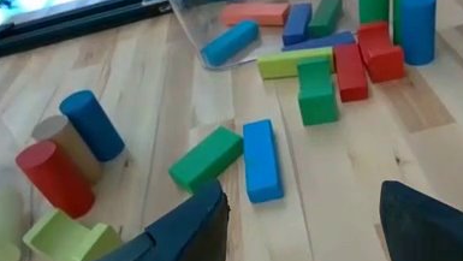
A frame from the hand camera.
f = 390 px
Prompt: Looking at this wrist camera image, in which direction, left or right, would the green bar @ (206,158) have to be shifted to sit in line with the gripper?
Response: right

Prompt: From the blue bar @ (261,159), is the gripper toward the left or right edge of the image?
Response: right

